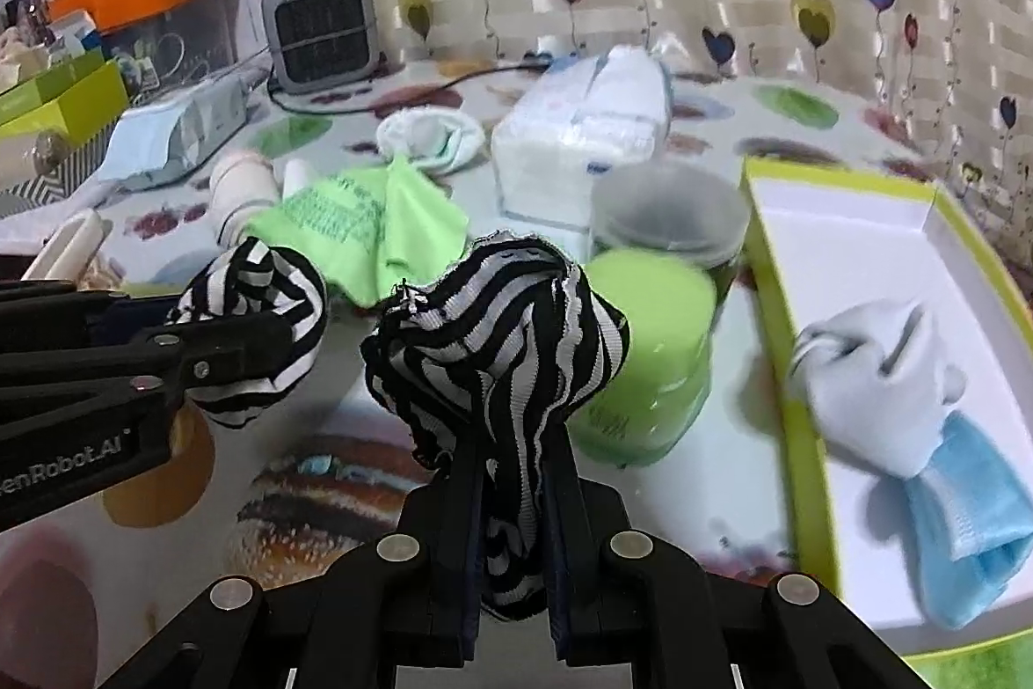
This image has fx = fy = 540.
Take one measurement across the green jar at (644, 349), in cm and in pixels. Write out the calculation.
True span ≈ 7.8 cm
Edge pixels: (634, 465), (654, 250)
Span in the image = √((654 - 634)² + (465 - 250)²) = 216 px
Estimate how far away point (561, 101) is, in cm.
27.7
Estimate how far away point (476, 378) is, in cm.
10.7
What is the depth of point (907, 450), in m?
0.135
